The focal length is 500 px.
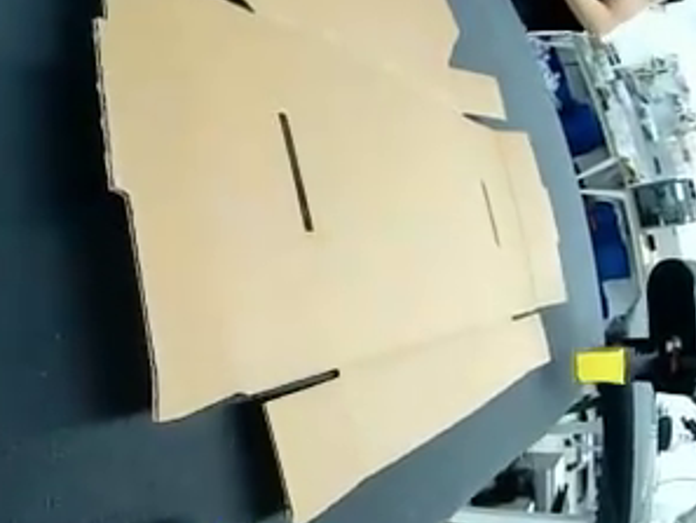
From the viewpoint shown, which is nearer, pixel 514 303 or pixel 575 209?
pixel 514 303

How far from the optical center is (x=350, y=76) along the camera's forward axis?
0.21 meters

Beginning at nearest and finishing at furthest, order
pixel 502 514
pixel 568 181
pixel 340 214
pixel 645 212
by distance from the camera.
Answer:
1. pixel 340 214
2. pixel 568 181
3. pixel 502 514
4. pixel 645 212

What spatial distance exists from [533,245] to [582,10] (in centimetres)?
101.5

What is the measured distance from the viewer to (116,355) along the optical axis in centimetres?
10.2

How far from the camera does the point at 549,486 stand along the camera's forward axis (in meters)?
1.86

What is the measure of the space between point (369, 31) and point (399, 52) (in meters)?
0.03

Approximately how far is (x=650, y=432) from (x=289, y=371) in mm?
1908

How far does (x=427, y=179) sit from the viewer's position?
0.25m

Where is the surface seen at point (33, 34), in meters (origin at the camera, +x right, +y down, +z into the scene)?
(-0.075, -0.064, 0.101)

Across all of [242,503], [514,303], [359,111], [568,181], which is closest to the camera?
[242,503]

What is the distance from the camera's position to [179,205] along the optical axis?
0.371ft

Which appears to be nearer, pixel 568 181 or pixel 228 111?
pixel 228 111

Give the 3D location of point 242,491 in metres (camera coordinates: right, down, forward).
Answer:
(-0.027, 0.062, 0.121)

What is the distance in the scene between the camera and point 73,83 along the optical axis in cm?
10.8

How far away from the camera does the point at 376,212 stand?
0.659ft

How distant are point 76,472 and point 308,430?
0.07 metres

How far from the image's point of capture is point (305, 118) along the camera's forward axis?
0.586 feet

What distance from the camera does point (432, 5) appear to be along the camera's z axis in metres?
0.35

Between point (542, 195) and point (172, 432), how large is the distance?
34.2 cm

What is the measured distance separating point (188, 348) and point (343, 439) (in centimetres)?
6.9

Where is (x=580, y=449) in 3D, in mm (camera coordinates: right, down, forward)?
(1958, 1375, 3509)

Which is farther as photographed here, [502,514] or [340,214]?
[502,514]
